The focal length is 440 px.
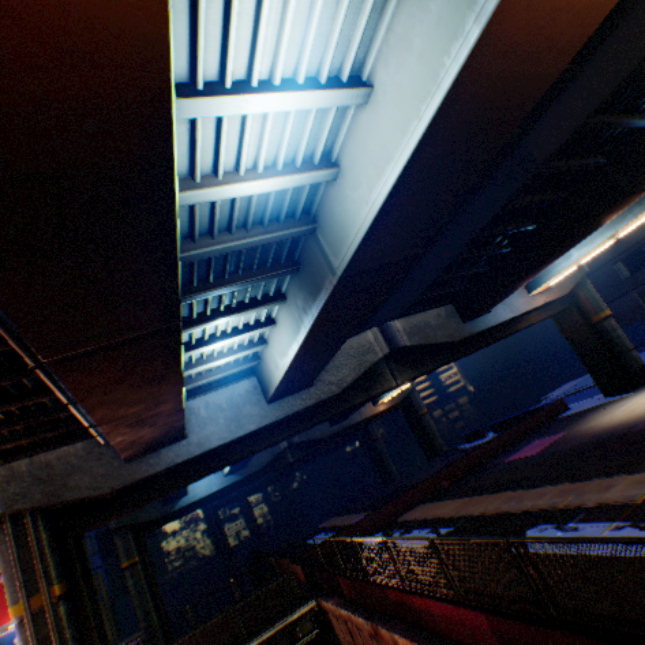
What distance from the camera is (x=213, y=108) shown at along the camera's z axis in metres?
5.65

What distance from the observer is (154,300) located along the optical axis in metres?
6.95

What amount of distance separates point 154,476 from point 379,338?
1108 centimetres

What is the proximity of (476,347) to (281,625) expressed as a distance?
16.0 meters

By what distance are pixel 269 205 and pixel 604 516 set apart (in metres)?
11.4

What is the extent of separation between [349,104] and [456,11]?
2.11 m

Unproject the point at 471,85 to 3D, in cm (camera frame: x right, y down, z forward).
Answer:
(191, -305, 535)

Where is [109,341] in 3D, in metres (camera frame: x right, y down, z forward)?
(-3.49, 0.30, 7.55)

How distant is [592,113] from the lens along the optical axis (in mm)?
10830

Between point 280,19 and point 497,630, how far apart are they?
391 inches

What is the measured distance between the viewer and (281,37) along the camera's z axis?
5446mm

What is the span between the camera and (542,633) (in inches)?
252

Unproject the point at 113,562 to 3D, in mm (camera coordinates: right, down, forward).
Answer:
(-28072, 32462, 63130)

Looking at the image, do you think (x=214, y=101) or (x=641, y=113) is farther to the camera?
(x=641, y=113)

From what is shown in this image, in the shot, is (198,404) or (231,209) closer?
(231,209)

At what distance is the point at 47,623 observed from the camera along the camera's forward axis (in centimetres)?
1468

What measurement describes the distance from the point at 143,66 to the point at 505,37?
13.1ft

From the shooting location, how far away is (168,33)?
3.34 m

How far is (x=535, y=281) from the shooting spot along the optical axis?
24275mm

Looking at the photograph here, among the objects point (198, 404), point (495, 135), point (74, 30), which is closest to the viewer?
point (74, 30)

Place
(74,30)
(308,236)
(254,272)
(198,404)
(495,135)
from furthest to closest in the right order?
1. (198,404)
2. (254,272)
3. (308,236)
4. (495,135)
5. (74,30)

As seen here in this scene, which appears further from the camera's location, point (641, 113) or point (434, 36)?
point (641, 113)

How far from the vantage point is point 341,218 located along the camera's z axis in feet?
28.0
